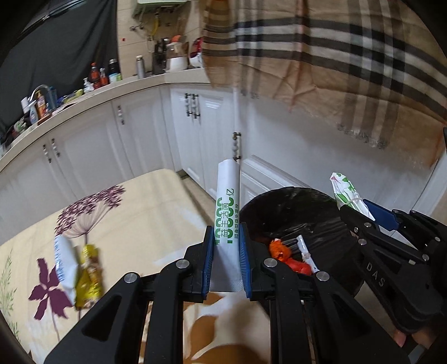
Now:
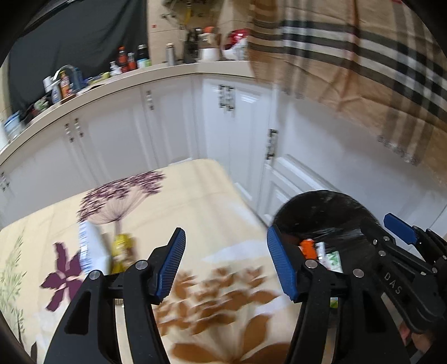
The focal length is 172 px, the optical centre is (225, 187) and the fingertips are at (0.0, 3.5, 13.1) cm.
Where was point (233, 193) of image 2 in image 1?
[185, 200]
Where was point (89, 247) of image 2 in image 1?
[61, 258]
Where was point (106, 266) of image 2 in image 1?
[75, 273]
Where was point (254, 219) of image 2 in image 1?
[202, 222]
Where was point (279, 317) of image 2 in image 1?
[226, 318]
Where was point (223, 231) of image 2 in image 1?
[173, 236]
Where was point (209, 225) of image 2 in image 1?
[161, 231]
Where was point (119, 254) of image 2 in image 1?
[84, 262]
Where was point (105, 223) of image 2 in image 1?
[76, 237]
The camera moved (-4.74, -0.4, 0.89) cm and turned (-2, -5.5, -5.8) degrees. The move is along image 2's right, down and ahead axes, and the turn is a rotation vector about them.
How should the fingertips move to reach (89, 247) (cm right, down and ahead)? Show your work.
In image 1: (61, 258)
Lens distortion: too large to triangulate
Depth by eye ~ 14.0 cm
Right of the camera ~ -15.6 cm
Down from the camera ~ 6.8 cm
Offset = (right, down, depth) - fingertips = (-15.6, 6.8, 14.0) - (0.0, 3.5, 13.1) = (-15.6, 3.3, 0.9) cm
Is that point where the fingertips would close? no
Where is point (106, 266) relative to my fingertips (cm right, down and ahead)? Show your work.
In image 1: (75, 273)
Lens distortion: too large to triangulate
Depth by eye ~ 13.2 cm
Right of the camera ~ -12.4 cm
Down from the camera ~ 8.1 cm
Offset = (right, down, depth) - fingertips = (-12.4, 8.1, 13.2) - (0.0, 3.5, 13.1) = (-12.4, 4.6, 0.1) cm
Is that point where the fingertips would close? no
